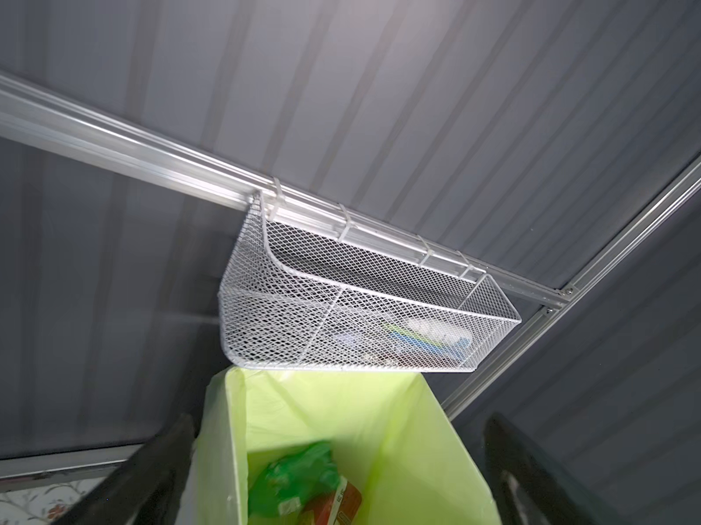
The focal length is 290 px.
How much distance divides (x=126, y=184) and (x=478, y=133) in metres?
0.38

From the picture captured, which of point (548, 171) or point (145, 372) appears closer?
point (145, 372)

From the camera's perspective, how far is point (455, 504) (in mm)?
360

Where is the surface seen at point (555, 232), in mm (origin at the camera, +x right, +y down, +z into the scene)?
(381, -52, 569)

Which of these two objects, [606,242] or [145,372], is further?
[606,242]

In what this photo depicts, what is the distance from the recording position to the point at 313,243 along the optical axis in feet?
1.12

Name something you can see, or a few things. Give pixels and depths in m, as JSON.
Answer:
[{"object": "green bottle", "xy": [292, 473], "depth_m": 0.434}]

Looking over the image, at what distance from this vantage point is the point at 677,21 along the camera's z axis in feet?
1.25

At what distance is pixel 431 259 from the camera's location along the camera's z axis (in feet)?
1.42

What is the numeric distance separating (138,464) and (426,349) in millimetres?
382

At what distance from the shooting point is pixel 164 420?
18.56 inches

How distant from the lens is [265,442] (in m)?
0.39

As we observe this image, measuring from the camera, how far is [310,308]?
24.7 centimetres

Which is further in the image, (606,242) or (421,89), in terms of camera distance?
(606,242)

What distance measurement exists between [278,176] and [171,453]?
10.28 inches

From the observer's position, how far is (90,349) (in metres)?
0.34

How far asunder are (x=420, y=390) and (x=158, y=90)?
44.3 cm

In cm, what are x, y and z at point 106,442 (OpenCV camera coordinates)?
(-38.9, 26.8, 45.1)
